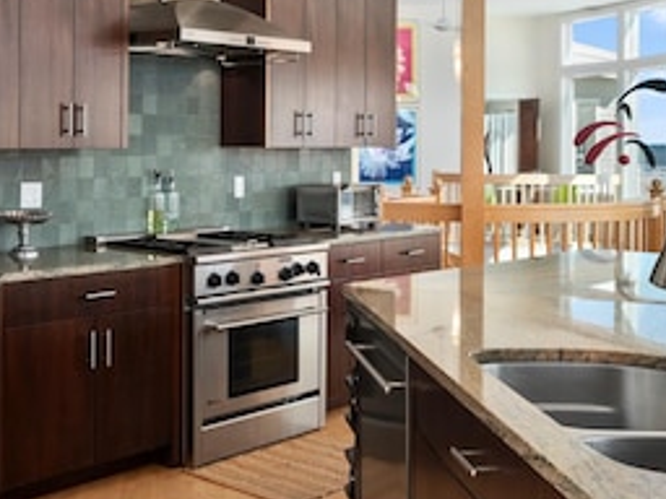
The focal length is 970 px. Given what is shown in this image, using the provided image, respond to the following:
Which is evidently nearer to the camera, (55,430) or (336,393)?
(55,430)

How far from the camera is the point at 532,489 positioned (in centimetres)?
170

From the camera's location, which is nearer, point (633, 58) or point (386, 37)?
point (386, 37)

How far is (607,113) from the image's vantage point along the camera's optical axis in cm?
1265

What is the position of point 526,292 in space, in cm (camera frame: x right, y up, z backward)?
(57, -12, -314)

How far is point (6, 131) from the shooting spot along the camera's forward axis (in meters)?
3.55

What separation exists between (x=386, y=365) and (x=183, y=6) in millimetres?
2032

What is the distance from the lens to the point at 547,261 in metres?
4.00

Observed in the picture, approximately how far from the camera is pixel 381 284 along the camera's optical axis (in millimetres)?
3231

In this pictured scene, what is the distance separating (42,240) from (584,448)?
2.98m

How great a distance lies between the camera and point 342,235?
510 cm

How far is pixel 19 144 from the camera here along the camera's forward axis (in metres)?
3.61

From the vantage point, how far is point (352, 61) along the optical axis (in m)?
5.36

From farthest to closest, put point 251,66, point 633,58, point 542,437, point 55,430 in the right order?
point 633,58 > point 251,66 > point 55,430 > point 542,437

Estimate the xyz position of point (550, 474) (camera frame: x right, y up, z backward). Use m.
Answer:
(0.30, -0.32, -1.53)

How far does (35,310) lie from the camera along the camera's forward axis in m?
3.43

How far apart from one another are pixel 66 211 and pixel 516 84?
10680 millimetres

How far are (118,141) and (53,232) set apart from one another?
51 centimetres

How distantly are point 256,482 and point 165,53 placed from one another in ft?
6.48

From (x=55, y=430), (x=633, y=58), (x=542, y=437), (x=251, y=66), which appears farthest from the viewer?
(x=633, y=58)

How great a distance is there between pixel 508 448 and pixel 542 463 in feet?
0.80

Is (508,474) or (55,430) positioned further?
(55,430)

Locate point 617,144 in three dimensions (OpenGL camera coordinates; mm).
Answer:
(3291, 1291, -12165)
